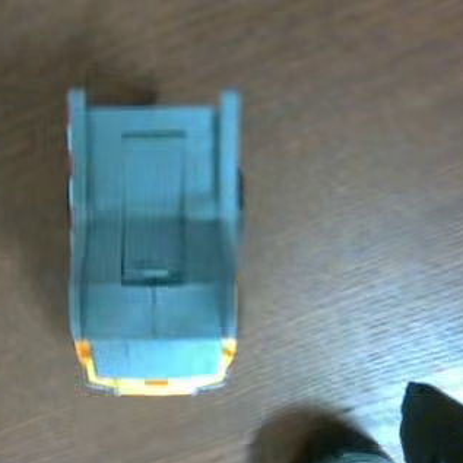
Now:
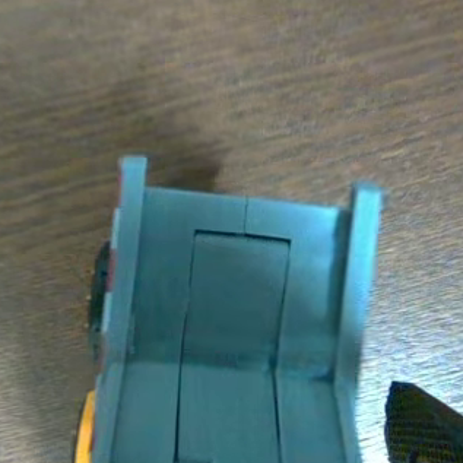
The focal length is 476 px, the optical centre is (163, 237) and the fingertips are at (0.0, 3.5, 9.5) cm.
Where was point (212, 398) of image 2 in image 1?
[143, 237]
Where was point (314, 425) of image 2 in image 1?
[207, 247]
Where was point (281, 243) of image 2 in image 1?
[178, 137]
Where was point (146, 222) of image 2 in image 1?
[89, 132]
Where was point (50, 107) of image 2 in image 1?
[21, 64]
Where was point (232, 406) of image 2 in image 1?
[156, 241]
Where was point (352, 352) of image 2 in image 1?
[231, 201]
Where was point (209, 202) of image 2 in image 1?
[128, 114]
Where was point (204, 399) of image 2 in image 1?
[138, 239]
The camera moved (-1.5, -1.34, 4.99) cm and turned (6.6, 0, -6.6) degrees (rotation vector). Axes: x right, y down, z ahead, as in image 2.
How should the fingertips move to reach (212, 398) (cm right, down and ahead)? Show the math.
Match in image 1: (143, 237)
Lens distortion: small
Corrected for the turn = (143, 237) rotated by (-6.6, 0, 6.6) degrees = (140, 290)
Disparity in y = 290 − 398 = -108 px
Pixels from centre = 290 − 237 = 53 px
Depth = (focal length × move down − pixels from centre × move ahead) ÷ disparity = (476 × (-1.34) − 53 × 4.99) ÷ (-108) = (-637.84 − 264.47) ÷ (-108) = -902.31 ÷ (-108) = 8.4 cm
Right of the camera = (x − centre x) × depth ÷ focal length = (212 − 163) × 8.4 ÷ 476 = 0.9 cm
Down from the camera = (y − centre y) × depth ÷ focal length = (398 − 237) × 8.4 ÷ 476 = 2.8 cm
From the fingertips = (right, down, depth) − fingertips = (0.9, 2.8, 8.4) − (0.0, 3.5, 9.5) = (0.9, -0.7, -1.1) cm
Would closing now pinch that exact spot? maybe
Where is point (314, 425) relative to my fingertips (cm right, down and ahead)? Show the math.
Match in image 1: (207, 247)
Lens distortion: small
Corrected for the turn = (207, 247) rotated by (-6.6, 0, 6.6) degrees = (203, 307)
Disparity in y = 307 − 425 = -118 px
Pixels from centre = 307 − 237 = 70 px
Depth = (focal length × move down − pixels from centre × move ahead) ÷ disparity = (476 × (-1.34) − 70 × 4.99) ÷ (-118) = (-637.84 − 349.3) ÷ (-118) = -987.14 ÷ (-118) = 8.4 cm
Right of the camera = (x − centre x) × depth ÷ focal length = (314 − 163) × 8.4 ÷ 476 = 2.7 cm
Down from the camera = (y − centre y) × depth ÷ focal length = (425 − 237) × 8.4 ÷ 476 = 3.3 cm
From the fingertips = (right, down, depth) − fingertips = (2.7, 3.3, 8.4) − (0.0, 3.5, 9.5) = (2.7, -0.2, -1.1) cm
Would closing now pinch that exact spot? maybe
